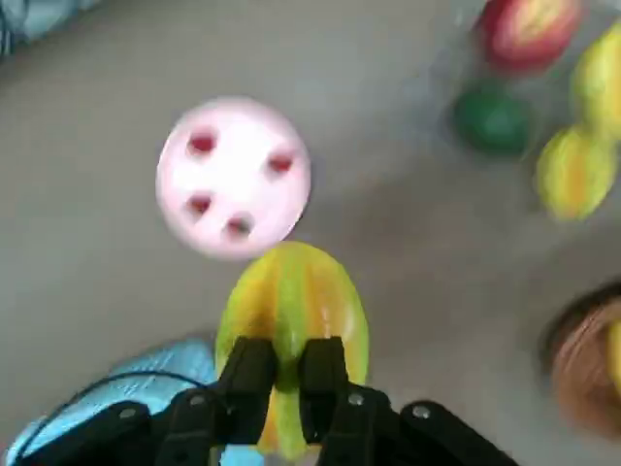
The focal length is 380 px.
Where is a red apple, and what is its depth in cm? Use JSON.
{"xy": [525, 34], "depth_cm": 31.3}
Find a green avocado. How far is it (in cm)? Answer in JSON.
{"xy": [490, 118], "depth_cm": 40.7}
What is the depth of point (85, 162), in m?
0.519
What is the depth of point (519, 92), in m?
0.471
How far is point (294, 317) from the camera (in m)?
0.143
